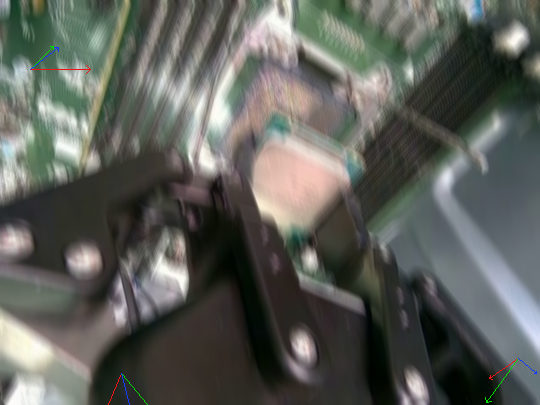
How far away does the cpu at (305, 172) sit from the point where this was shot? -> 14 cm
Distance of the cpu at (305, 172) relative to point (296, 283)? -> 7 cm
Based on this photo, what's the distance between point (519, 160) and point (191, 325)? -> 17 cm
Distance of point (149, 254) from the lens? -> 23 cm
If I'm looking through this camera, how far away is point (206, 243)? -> 11 cm
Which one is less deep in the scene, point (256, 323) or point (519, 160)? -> Point (256, 323)
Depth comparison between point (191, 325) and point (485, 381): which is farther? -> Point (485, 381)
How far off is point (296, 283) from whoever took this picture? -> 8 cm
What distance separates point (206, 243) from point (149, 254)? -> 13 cm
